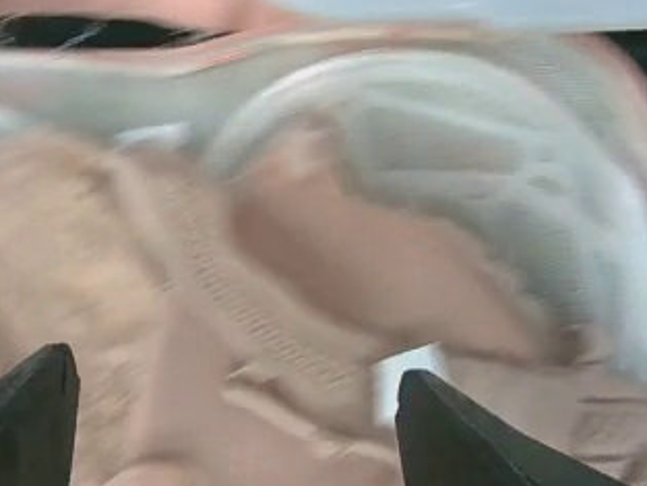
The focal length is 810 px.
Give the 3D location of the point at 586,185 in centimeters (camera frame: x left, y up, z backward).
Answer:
(-7.4, 1.6, -23.9)

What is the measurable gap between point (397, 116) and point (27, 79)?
0.398 feet

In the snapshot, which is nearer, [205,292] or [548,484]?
[548,484]

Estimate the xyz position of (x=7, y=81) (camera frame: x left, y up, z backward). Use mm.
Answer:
(105, 53, -261)

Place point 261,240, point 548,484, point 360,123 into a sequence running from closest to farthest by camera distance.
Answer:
point 548,484, point 261,240, point 360,123

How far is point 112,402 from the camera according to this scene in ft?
0.811

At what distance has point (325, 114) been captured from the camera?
25.4cm

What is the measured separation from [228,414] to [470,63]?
4.83 inches

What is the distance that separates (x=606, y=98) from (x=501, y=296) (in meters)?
0.061

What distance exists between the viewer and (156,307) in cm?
24.2

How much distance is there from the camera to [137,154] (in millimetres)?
233

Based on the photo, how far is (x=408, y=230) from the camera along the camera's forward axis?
23.1 cm

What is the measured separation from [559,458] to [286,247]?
0.136 meters

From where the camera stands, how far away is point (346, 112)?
0.835 feet

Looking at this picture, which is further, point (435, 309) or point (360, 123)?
point (360, 123)

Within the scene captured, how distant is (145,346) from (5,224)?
0.061 meters

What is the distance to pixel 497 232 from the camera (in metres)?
0.254

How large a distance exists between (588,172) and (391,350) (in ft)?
0.244

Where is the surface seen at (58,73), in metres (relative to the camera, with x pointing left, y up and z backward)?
(0.088, 0.056, -0.263)

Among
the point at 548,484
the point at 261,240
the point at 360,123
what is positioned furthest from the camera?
the point at 360,123

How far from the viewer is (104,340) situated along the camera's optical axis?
248mm

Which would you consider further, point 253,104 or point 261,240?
point 253,104

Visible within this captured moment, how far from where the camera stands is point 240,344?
23.4 cm
